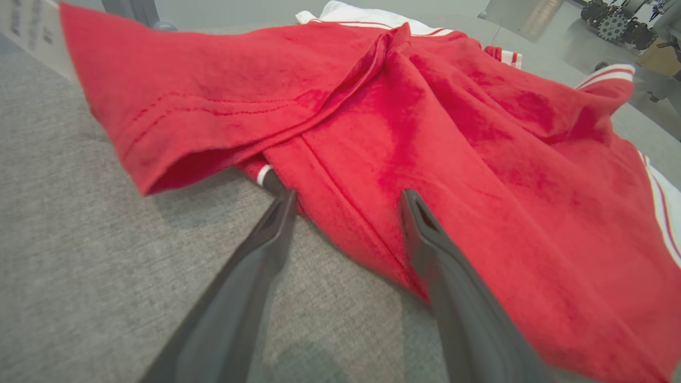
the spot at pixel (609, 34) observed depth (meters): 2.15
